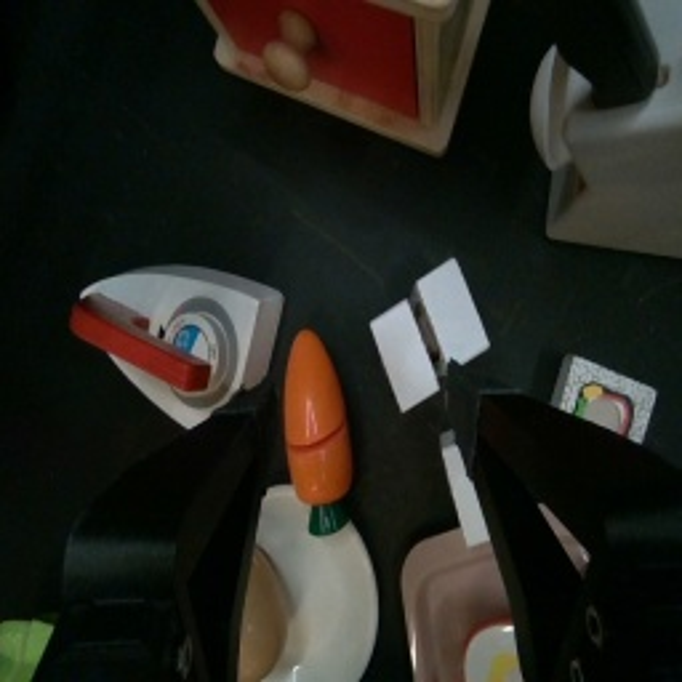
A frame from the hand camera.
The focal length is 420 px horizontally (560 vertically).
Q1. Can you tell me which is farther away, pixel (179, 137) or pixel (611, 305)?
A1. pixel (179, 137)

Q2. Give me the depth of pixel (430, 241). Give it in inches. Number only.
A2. 11.0

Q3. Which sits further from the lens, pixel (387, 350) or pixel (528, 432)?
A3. pixel (387, 350)

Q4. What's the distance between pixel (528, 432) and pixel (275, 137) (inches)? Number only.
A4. 10.6

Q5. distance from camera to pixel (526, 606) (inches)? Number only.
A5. 3.9

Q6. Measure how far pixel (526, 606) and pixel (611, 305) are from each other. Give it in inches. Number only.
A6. 8.0

